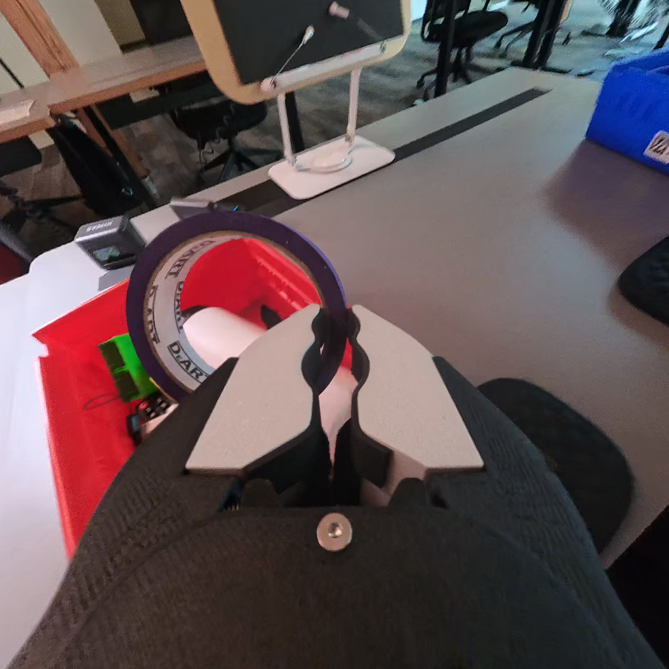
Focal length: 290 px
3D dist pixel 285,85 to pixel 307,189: 15.4 centimetres.
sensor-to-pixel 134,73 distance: 128.7 centimetres.
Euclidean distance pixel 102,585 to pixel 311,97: 393.2 centimetres.
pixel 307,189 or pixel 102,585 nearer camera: Pixel 102,585.
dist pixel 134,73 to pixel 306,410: 190.0 centimetres.
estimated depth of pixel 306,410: 7.7 centimetres.
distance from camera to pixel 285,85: 42.7 centimetres.
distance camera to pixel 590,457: 22.4 centimetres.
